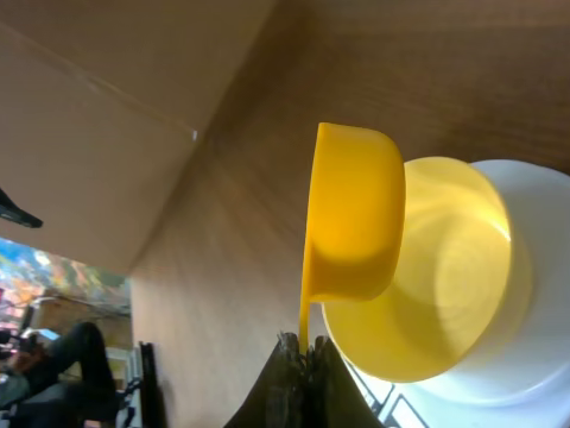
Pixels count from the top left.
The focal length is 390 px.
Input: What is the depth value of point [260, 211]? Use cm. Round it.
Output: 54
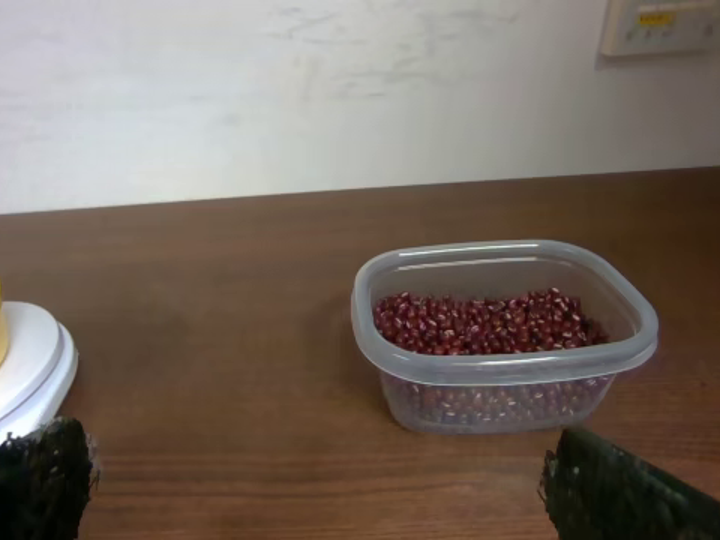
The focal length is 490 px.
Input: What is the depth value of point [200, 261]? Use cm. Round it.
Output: 48
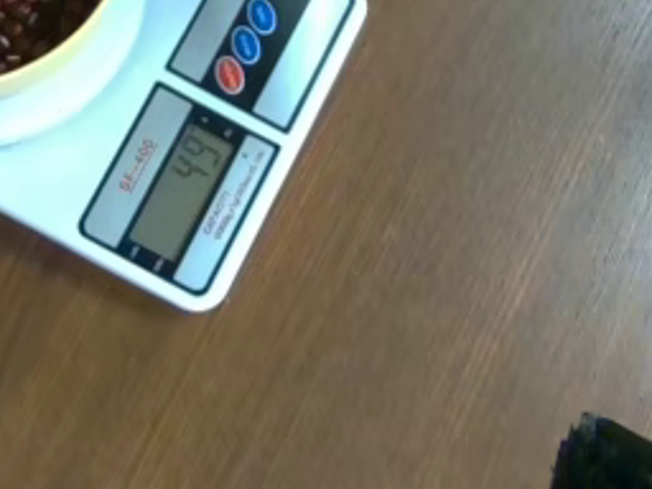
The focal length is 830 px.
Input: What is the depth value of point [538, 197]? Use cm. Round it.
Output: 36
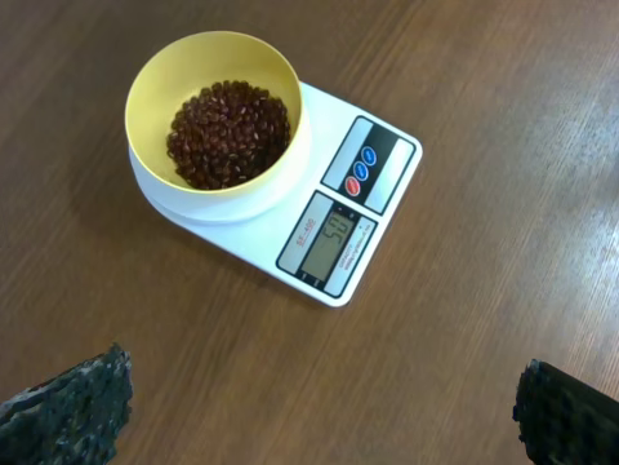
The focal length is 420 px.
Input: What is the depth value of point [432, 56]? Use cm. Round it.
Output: 38
